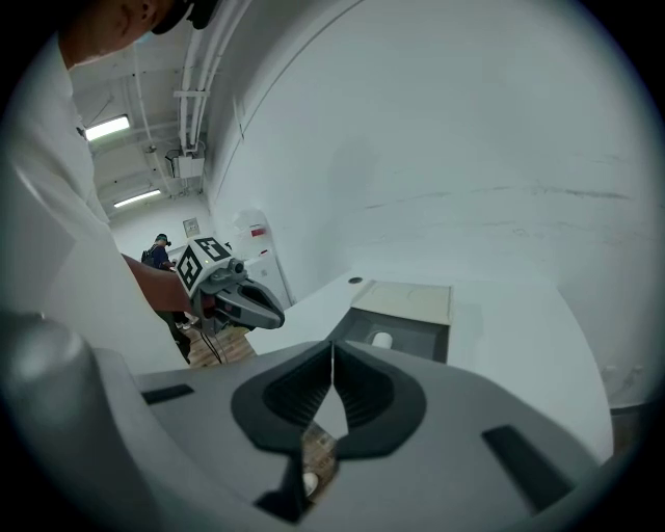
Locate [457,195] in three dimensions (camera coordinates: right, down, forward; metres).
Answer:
(0.389, -0.213, 0.395)

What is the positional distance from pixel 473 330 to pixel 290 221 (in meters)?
1.077

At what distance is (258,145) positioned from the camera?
3.332ft

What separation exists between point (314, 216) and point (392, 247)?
473 mm

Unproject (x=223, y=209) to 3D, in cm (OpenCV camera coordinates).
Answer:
(-181.3, -90.4, 222.4)

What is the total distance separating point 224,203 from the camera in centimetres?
207.6

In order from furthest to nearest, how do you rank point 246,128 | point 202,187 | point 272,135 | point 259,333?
point 202,187
point 246,128
point 272,135
point 259,333

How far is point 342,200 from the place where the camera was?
2.302 ft

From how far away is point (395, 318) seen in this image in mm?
343

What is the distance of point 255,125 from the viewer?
957 millimetres

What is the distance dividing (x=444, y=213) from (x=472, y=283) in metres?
0.252

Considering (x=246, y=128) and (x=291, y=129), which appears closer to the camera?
(x=291, y=129)

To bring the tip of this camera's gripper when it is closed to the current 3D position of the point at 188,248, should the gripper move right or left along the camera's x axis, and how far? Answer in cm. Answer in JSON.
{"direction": "left", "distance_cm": 20.5}

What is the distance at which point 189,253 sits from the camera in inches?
7.16

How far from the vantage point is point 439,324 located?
0.923 ft

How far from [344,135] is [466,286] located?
29.45 inches

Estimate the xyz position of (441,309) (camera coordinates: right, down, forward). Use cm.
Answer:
(22.8, 9.6, 28.9)

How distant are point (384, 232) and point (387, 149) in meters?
0.320

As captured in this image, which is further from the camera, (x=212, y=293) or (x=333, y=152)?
(x=333, y=152)

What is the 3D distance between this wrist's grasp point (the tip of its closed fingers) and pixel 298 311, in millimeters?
474

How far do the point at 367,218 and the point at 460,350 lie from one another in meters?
0.561

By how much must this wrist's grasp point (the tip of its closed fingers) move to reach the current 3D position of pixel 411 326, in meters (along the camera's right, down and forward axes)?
(0.188, 0.092, 0.220)

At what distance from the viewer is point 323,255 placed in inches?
36.31

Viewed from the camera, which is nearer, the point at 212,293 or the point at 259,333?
the point at 212,293

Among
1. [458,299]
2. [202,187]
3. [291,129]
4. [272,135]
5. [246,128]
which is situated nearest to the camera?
[458,299]

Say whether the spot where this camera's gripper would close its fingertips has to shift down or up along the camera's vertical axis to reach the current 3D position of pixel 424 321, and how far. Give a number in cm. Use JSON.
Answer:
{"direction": "down", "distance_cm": 6.3}

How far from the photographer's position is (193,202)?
124.44 inches
